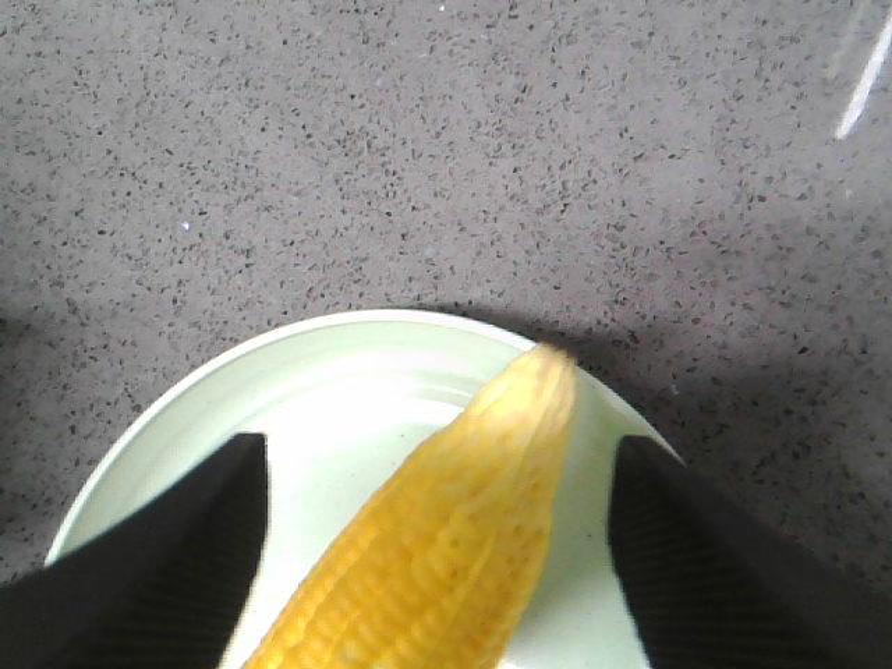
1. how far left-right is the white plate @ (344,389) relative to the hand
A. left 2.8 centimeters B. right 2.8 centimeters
A
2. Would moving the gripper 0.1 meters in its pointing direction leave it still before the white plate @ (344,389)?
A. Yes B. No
B
